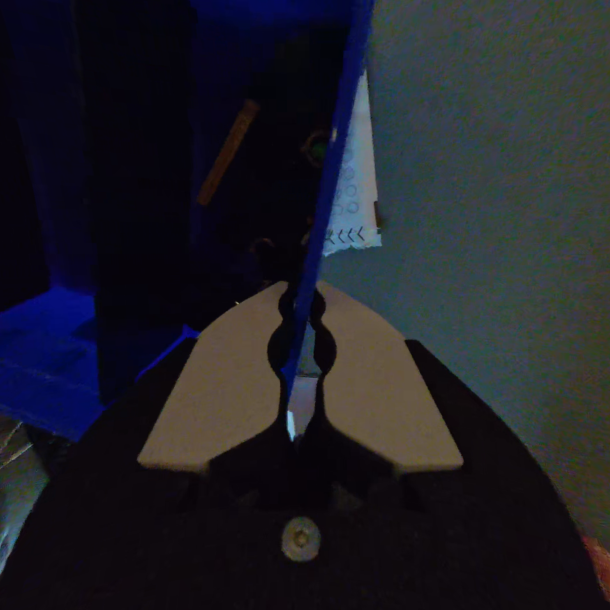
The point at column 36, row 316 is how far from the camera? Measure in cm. Approximately 21.5 centimetres.
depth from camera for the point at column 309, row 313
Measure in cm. The camera is 11.6 centimetres from the point at column 309, row 313.
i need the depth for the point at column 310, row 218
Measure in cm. About 17.6 centimetres.
